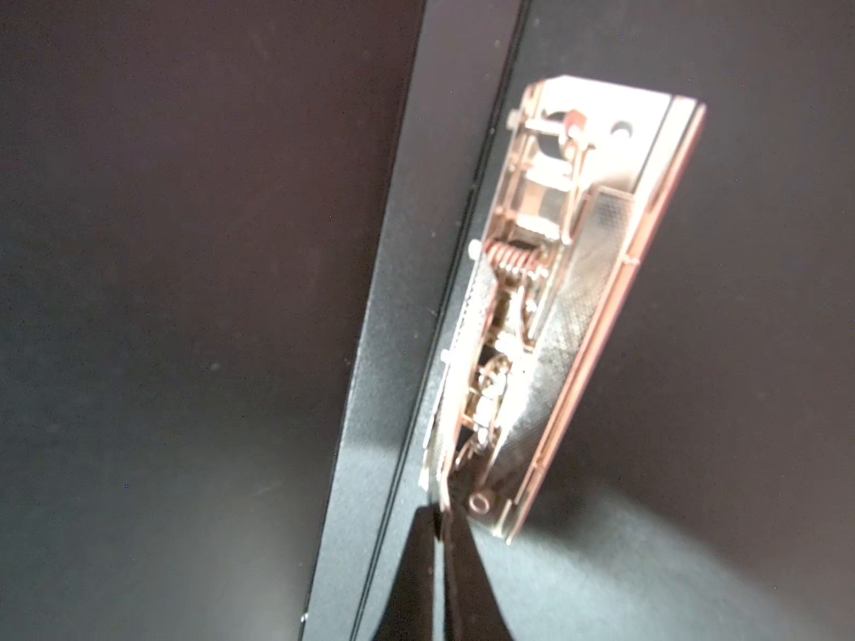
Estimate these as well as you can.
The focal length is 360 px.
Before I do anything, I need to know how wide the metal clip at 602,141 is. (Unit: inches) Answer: It measures about 1.2 inches.
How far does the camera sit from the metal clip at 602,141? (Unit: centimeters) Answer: Its depth is about 6.4 centimeters.
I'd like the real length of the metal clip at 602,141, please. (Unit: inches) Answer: Looks like 3.6 inches.
